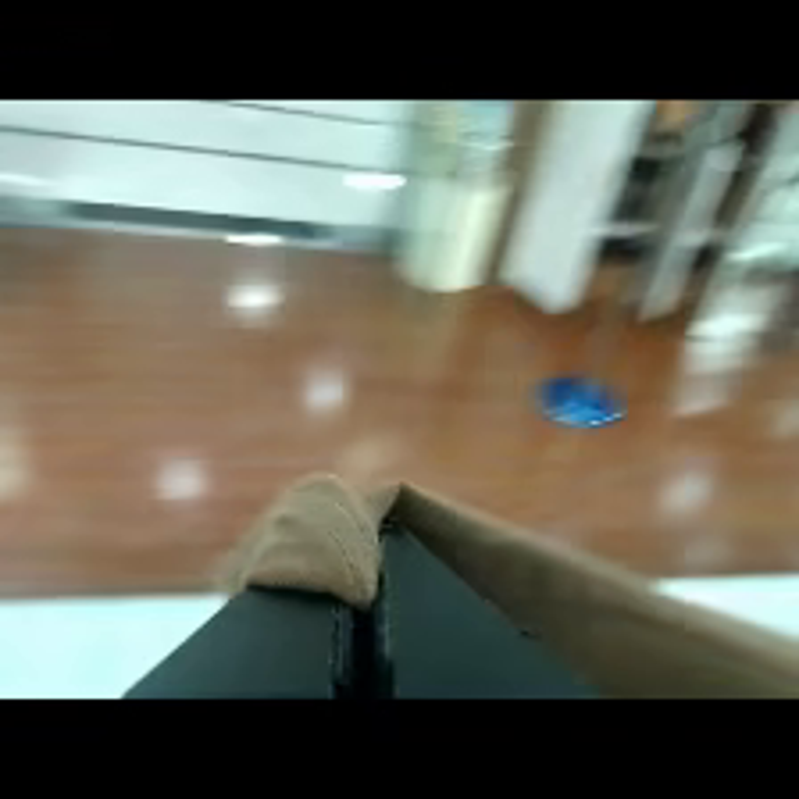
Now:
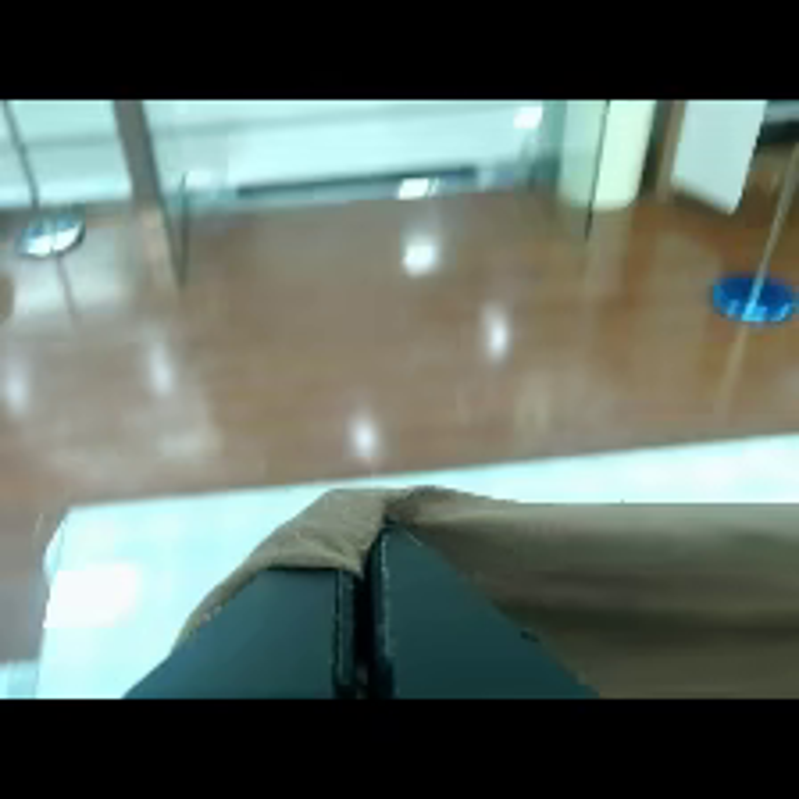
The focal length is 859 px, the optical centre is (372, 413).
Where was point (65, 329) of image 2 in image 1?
out of view
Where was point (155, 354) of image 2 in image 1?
out of view
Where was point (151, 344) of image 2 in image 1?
out of view
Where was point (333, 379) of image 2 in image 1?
[148, 434]
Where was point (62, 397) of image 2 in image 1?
out of view
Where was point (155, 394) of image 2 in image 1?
out of view
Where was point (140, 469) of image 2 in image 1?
out of view
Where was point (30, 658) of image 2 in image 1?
out of view
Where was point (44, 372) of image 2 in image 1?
out of view
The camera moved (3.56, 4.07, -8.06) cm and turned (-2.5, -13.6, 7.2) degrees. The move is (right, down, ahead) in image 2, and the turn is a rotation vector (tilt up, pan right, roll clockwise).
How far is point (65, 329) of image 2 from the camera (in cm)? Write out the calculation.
Same point in image 1: out of view, so can't triangulate
Estimated depth ≈ 125.9 cm
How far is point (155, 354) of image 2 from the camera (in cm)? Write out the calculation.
Same point in image 1: out of view, so can't triangulate
Estimated depth ≈ 120.2 cm
